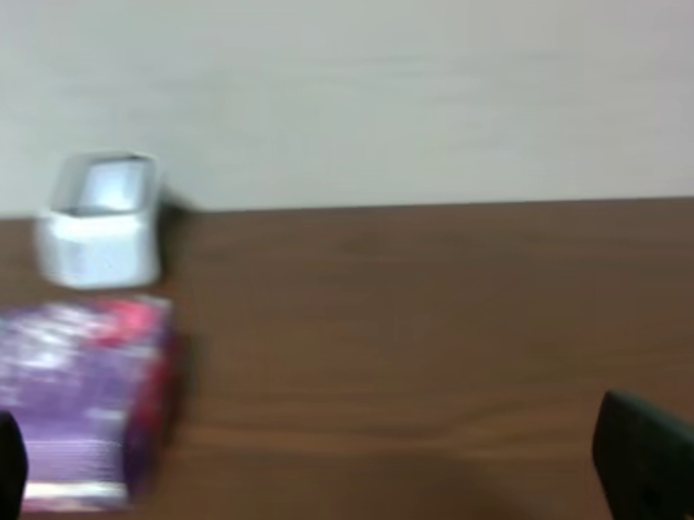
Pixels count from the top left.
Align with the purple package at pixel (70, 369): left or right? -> Left
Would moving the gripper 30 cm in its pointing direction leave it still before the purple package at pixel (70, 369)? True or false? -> False
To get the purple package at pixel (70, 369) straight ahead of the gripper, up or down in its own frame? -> Down
